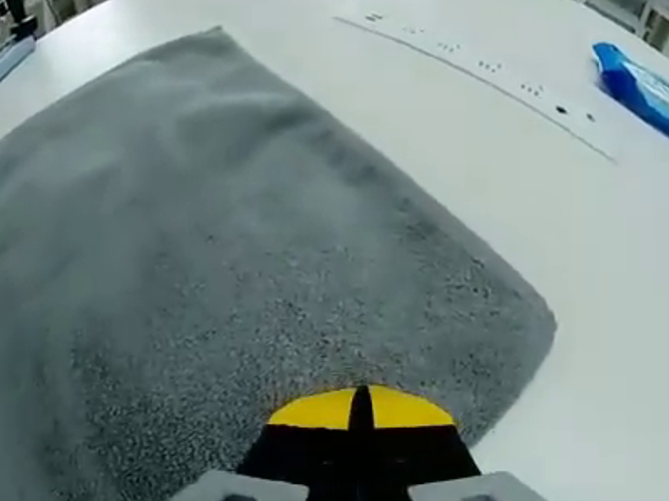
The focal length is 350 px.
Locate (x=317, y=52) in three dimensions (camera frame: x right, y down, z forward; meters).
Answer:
(-0.015, -0.157, 0.250)

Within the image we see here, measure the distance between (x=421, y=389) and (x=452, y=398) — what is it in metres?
0.012

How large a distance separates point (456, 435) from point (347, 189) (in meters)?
0.117

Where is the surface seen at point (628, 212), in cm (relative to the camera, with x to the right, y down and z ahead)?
(19.3, -2.2, 17.3)

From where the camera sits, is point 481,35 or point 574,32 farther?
point 574,32

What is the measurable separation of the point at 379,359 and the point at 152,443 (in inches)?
3.63

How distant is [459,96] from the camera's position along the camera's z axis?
0.223 metres

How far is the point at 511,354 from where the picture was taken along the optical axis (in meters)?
0.122

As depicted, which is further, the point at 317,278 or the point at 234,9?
the point at 234,9

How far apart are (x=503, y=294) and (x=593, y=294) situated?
0.204 ft

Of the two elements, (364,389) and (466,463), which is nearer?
(466,463)

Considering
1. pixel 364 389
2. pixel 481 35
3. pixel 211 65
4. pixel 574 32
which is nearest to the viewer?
pixel 364 389

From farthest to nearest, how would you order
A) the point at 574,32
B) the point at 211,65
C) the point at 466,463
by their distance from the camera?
the point at 574,32, the point at 211,65, the point at 466,463

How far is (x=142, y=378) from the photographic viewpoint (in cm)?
11.7

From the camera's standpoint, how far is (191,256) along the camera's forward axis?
0.144 metres

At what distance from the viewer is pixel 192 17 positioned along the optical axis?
30.6 centimetres

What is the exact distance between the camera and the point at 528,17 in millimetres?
349

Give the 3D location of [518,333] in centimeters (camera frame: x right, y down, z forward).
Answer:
(7.3, 3.4, 12.6)

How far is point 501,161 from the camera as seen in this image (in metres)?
0.189

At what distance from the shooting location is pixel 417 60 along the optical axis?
248 mm

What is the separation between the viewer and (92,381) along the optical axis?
11.4 cm

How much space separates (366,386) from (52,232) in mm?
179

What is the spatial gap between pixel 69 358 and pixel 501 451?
0.182 meters
